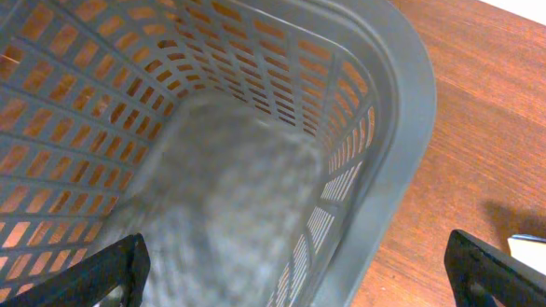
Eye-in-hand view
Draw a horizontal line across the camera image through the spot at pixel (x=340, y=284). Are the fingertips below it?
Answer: No
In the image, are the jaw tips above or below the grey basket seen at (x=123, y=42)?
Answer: Below
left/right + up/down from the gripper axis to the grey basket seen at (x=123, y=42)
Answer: Left by 18.1cm / up by 2.8cm
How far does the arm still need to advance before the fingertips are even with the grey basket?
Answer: 25.0cm
